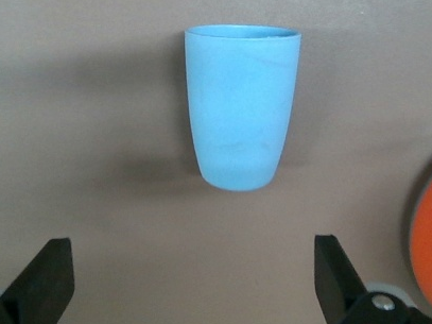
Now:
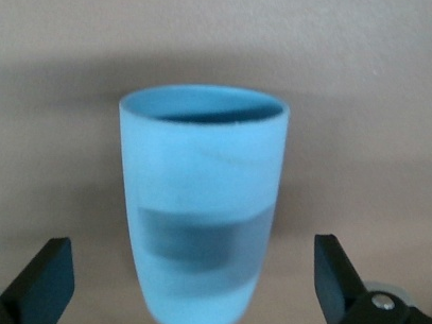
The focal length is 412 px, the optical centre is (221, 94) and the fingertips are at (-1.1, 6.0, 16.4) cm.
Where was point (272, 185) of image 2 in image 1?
[291, 83]
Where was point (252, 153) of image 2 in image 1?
[277, 58]
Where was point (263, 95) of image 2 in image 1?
[283, 28]
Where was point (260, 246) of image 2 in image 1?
[283, 126]
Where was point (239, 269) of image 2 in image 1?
[269, 139]
